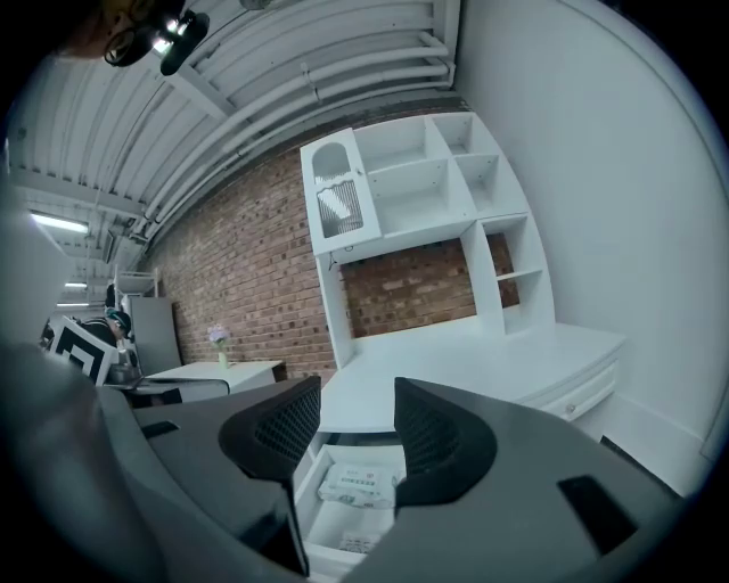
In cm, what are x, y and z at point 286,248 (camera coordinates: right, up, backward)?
(-51.2, 29.4, -106.7)

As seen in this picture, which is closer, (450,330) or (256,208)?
(450,330)

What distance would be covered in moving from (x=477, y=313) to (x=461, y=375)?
0.477 meters

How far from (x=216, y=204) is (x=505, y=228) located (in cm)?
220.2

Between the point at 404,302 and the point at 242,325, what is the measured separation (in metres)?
1.179

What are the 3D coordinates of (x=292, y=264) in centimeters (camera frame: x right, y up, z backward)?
(-46.3, 18.3, -105.9)

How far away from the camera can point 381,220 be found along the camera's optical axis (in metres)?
0.892

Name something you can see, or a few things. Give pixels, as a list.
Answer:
- pack (357, 485)

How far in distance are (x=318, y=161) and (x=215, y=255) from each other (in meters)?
1.198

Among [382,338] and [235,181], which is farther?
[235,181]

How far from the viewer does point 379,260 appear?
0.958 m

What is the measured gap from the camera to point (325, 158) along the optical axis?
2.309 feet

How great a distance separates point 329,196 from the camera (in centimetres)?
69.4

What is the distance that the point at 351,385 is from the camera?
0.533 meters

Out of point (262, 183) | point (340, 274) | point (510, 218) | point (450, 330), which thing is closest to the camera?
point (510, 218)

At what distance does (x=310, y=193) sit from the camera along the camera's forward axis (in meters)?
0.708

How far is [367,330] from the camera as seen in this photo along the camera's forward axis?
0.970 metres

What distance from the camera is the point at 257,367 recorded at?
37.23 inches
